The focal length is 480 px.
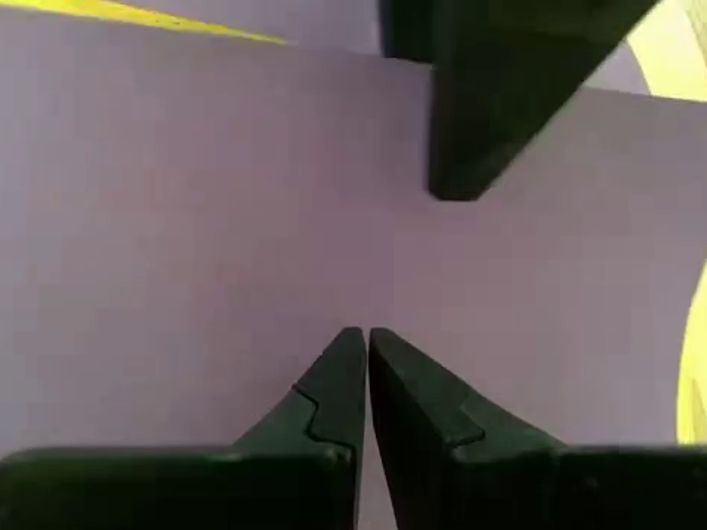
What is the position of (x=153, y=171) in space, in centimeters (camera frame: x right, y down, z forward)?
(-5.4, -2.5, 12.8)

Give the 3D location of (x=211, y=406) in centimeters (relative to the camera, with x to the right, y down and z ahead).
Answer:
(-3.6, 3.5, 11.8)

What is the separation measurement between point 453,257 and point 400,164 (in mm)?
31

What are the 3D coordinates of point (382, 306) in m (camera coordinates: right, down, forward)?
(0.008, 0.011, 0.133)

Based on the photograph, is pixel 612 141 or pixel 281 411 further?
pixel 612 141

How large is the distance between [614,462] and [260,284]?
10.3cm

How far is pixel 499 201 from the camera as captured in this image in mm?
144

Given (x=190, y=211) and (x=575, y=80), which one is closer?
(x=575, y=80)

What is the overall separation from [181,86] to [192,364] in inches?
3.05

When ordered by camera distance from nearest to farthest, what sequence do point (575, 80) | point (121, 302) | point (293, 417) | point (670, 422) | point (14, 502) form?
point (14, 502) → point (293, 417) → point (575, 80) → point (121, 302) → point (670, 422)

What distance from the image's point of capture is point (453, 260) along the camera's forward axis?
0.457 feet

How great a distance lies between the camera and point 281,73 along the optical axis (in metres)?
0.139

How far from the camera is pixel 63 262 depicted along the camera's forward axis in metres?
0.119

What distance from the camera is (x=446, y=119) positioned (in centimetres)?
9.4

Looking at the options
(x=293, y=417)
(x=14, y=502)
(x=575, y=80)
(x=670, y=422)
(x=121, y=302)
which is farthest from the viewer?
(x=670, y=422)

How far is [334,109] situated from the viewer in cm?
13.9

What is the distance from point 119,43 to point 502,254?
0.412ft

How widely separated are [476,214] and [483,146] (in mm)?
46

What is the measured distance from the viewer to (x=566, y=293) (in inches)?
5.71

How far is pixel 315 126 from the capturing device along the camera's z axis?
13.7 centimetres

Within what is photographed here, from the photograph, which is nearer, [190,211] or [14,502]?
[14,502]

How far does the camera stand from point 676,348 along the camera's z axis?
0.492ft

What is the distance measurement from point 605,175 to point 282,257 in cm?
10.1
